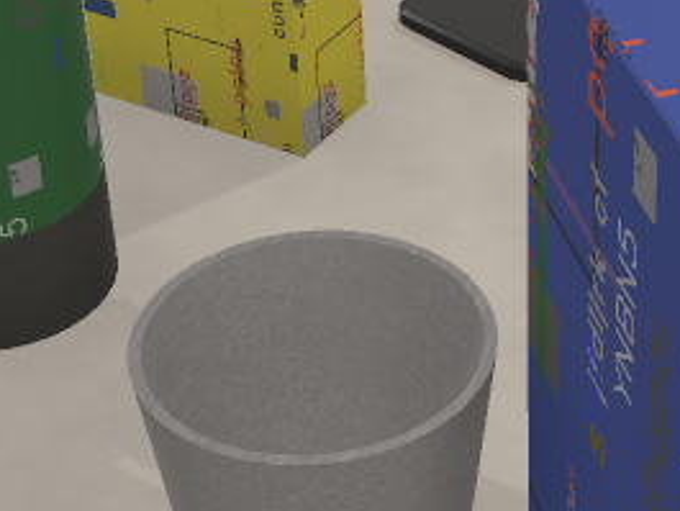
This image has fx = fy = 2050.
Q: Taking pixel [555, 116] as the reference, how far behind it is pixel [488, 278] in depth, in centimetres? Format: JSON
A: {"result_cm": 23.3}
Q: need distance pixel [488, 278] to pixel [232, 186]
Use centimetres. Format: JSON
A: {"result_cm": 10.2}
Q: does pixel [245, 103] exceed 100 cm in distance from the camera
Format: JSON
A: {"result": false}
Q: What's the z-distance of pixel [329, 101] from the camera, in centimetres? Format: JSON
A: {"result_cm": 71.0}
